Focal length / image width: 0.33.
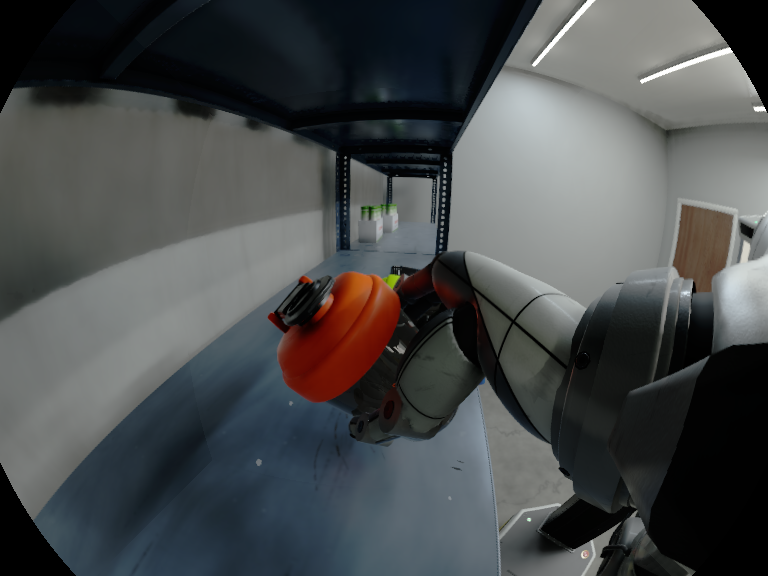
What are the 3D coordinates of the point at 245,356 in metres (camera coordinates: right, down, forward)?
(-0.198, 0.098, 0.318)

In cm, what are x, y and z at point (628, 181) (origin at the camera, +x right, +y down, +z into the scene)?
(255.5, -111.3, 160.1)

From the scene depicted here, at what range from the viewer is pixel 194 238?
1.150 feet

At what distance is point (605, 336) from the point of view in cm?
3.8

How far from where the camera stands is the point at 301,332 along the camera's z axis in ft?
0.433

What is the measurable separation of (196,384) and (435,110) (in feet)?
2.020

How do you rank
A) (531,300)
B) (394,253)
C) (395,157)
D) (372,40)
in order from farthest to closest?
(395,157) → (394,253) → (372,40) → (531,300)

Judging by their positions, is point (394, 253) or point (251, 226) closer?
point (251, 226)

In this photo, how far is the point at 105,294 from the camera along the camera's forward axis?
7.30 inches

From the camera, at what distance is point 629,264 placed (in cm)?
188.6

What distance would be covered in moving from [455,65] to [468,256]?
303 mm

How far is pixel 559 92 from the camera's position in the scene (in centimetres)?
148.1

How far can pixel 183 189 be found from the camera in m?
0.305

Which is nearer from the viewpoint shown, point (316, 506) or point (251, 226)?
point (316, 506)

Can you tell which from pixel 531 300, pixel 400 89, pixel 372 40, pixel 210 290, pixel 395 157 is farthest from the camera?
pixel 395 157

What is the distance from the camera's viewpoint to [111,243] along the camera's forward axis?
18.9 cm

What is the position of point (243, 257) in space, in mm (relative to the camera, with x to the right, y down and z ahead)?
(-310, -67, 499)

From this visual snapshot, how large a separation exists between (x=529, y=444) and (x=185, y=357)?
1.982 metres

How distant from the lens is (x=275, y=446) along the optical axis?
0.626 feet

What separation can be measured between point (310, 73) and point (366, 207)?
2.661 ft

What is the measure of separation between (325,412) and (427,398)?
19.4cm

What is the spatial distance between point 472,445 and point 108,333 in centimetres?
45.7
